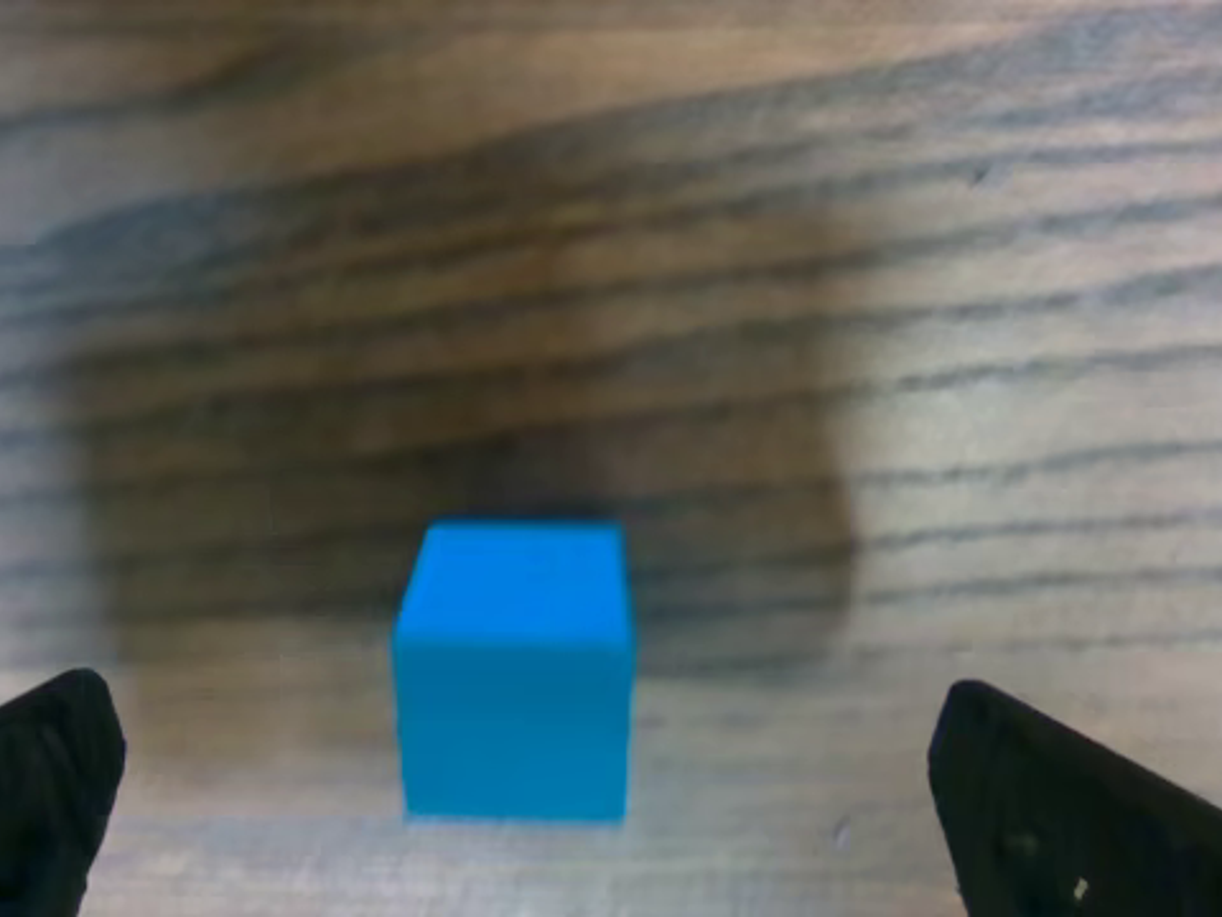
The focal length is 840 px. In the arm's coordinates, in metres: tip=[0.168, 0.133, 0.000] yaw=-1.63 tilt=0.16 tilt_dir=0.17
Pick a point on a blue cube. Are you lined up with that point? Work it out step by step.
Blue cube: at (518, 666)
Spot straight below the gripper: (523, 723)
Offset right in the picture ≈ -0.001 m
Offset up in the picture ≈ 0.013 m
Picture right, in the arm's axes = (cos(yaw), sin(yaw)) = (cos(-1.63), sin(-1.63)) = (-0.059, -0.998)
Picture up, in the arm's axes = (-sin(yaw), cos(yaw)) = (0.998, -0.059)
Move = offset right × picture right + offset up × picture up = -0.001 × (-0.059, -0.998) + 0.013 × (0.998, -0.059) = (0.013, 0.000) m
New position = tip + move = (0.168, 0.133) + (0.013, 0.000) = (0.181, 0.133) m
Distance to move = √(0.013² + 0.000²) = 0.013 m
Lined up (within 0.02 m)? 0.013 < 0.02, so yes
